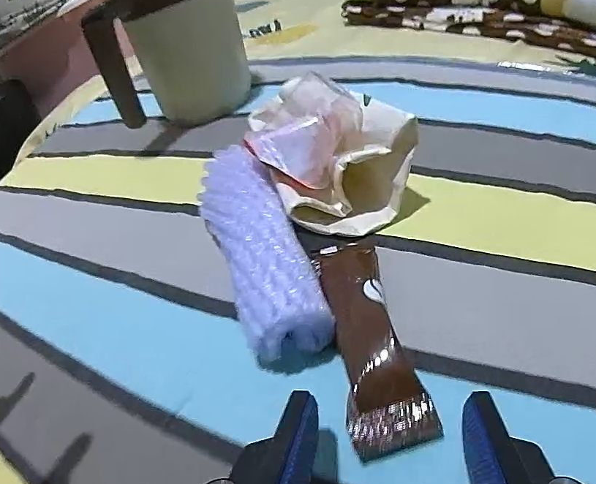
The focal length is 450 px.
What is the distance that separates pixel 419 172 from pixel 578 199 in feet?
0.259

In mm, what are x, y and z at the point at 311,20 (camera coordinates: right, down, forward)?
(9, -391, 730)

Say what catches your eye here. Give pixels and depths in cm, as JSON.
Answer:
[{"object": "wad", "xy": [346, 168], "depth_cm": 18.8}, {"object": "brown snack wrapper", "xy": [375, 343], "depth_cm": 13.6}, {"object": "sleeve", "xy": [269, 263], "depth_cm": 15.4}]

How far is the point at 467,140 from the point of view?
0.229m

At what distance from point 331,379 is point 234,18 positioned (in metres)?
0.271

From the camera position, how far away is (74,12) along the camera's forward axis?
884 millimetres

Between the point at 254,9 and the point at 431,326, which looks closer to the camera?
the point at 431,326

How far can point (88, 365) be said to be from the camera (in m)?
0.180

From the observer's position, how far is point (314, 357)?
154 millimetres

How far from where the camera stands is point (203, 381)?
158 millimetres

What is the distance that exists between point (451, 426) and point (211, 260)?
13.0 centimetres

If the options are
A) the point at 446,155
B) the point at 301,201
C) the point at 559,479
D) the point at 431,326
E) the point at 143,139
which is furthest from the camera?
the point at 143,139

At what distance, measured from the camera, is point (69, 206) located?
29.5 cm

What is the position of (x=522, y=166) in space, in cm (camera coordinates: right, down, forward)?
(11.0, -4.0, 20.3)

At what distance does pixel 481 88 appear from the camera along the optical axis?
274 mm

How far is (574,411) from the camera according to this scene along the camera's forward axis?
4.38 inches

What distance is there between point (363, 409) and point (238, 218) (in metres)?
0.087

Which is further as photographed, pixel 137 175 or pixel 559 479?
pixel 137 175
